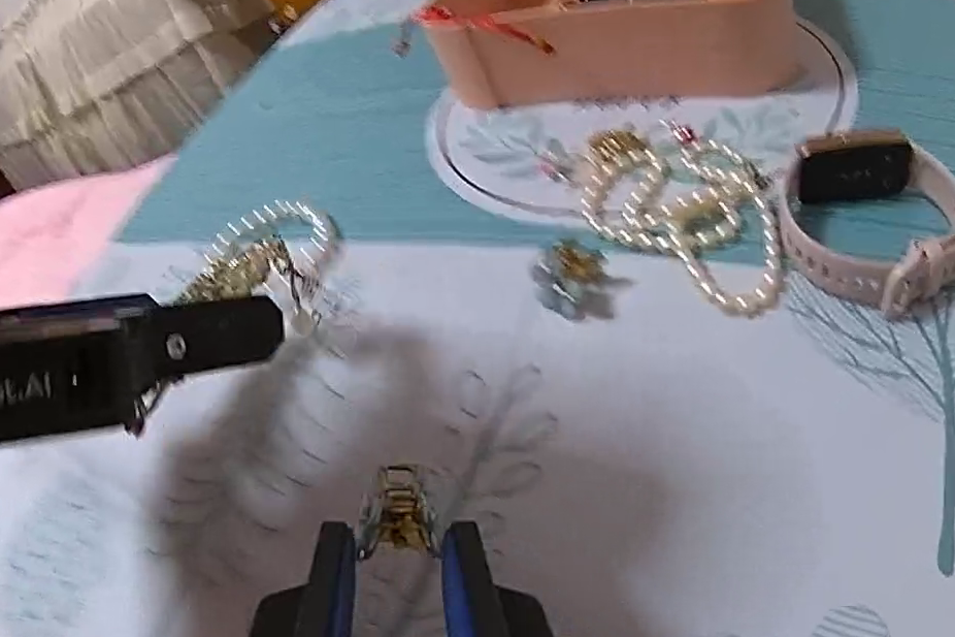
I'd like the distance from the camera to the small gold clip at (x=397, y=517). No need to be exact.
0.14 metres
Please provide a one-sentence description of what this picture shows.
A gripper holds a small metallic clip-like item above a table with a pale, plant-patterned covering, on which lie beaded jewellery, other small ornaments, a watch and a pinkish-orange container.
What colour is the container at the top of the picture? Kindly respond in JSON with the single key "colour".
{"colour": "peach"}
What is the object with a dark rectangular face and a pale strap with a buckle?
It is a wristwatch, apparently a smartwatch or fitness band.
